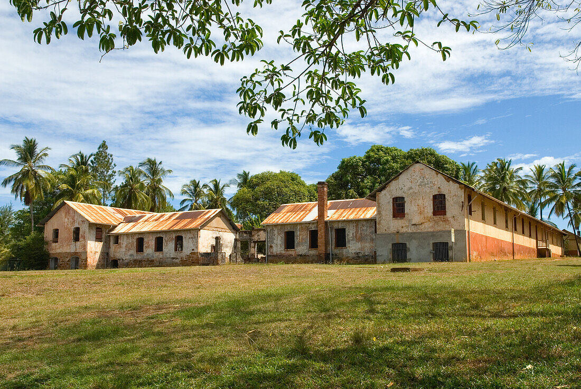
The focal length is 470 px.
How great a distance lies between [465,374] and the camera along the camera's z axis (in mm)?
4750

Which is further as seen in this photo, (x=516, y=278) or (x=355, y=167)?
(x=355, y=167)

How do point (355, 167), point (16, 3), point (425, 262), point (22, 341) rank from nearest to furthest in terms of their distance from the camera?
point (16, 3) → point (22, 341) → point (425, 262) → point (355, 167)

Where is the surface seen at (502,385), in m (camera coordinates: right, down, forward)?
(1.98, 1.78, 4.43)

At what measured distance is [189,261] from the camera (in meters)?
35.8

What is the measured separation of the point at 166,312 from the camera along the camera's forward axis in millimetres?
9438

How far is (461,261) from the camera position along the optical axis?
25016mm

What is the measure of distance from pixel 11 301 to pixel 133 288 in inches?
135

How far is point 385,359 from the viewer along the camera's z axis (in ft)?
17.5

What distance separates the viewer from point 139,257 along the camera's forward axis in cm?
3781

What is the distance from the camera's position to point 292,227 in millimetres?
34375

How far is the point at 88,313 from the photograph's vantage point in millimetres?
10094

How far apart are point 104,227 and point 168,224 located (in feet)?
19.2

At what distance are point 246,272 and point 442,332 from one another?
1516cm

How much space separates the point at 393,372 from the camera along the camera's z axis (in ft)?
16.4

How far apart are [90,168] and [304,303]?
51.6 meters

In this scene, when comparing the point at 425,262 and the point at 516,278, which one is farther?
the point at 425,262

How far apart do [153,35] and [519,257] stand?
3542 cm

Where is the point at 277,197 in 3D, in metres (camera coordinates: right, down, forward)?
(-1.41, 0.36, 49.72)

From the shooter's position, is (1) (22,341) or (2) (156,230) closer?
(1) (22,341)

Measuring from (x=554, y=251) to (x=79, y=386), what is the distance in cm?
5241

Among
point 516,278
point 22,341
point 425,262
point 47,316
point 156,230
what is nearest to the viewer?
point 22,341

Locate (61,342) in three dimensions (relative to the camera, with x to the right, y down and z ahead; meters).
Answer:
(-3.64, 2.34, 7.51)
